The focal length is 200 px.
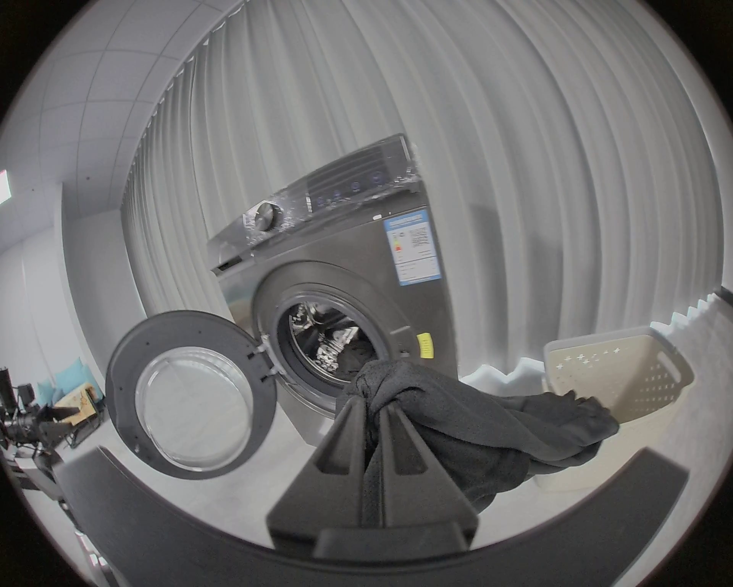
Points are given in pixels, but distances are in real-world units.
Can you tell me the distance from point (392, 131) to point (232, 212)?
2.947 ft

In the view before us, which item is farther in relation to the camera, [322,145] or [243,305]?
[322,145]

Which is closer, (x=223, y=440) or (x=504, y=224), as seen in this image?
(x=223, y=440)

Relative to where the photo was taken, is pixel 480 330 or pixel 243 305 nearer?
pixel 243 305

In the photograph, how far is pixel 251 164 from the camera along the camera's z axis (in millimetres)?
825

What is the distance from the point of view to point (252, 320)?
51.2 centimetres

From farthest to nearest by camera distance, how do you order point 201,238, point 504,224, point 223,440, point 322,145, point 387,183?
point 201,238 > point 322,145 > point 504,224 > point 223,440 > point 387,183

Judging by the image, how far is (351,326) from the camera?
788 mm

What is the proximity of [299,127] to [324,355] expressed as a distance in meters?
1.025

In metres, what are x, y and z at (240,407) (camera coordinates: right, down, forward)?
(-0.308, 0.277, 0.386)

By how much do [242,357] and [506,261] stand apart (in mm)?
878

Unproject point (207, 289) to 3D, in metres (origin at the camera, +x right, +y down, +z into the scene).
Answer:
(-1.181, -0.030, 1.207)

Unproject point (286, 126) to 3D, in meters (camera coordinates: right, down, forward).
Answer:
(-0.387, -0.803, 0.731)

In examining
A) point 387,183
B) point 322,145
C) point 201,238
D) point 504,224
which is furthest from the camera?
point 201,238

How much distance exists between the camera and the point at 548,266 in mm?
567

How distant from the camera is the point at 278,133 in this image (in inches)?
29.30

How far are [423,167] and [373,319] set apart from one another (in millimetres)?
562

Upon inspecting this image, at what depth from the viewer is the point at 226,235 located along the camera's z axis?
43.6 cm

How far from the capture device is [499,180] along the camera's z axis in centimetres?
53.4

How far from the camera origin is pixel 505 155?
0.522m

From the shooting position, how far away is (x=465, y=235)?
2.197 feet

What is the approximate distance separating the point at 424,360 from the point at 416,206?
28.0 cm

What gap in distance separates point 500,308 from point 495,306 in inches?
0.87
